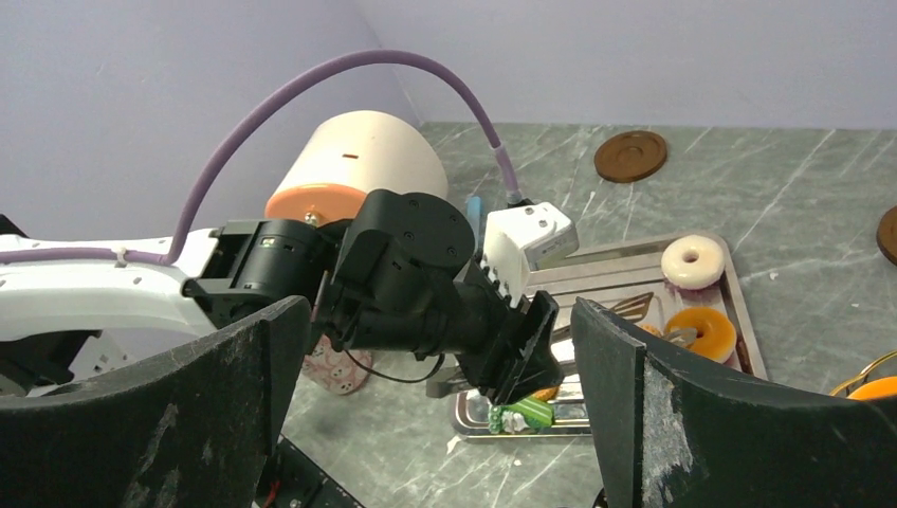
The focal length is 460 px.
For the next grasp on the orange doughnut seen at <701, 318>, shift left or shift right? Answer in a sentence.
The orange doughnut seen at <701, 318> is positioned to the gripper's right.
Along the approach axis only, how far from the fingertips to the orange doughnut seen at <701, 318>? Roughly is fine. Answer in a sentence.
To be level with the orange doughnut seen at <701, 318>, the gripper must still advance 18 centimeters.
